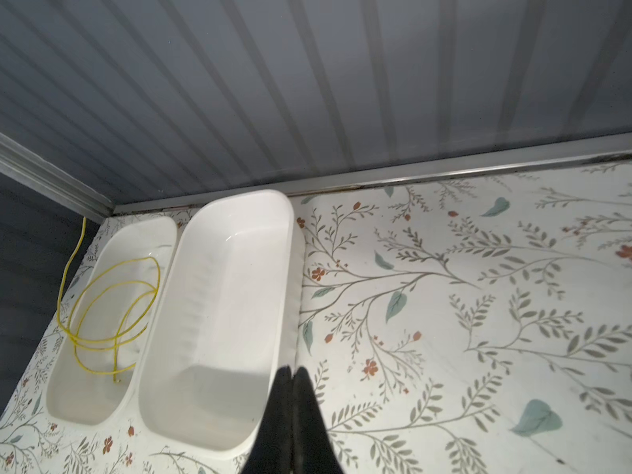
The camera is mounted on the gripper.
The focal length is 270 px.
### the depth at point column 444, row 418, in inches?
Roughly 8.8 in.

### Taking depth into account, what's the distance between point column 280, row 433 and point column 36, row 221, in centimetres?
About 71.3 cm, straight-line.

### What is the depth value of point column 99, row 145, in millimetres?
I'd estimate 416 mm.

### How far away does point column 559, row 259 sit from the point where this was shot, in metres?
Looks like 0.245 m.

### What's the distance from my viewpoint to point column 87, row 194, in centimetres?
Looks like 55.8 cm.

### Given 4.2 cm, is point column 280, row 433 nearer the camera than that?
Nope.

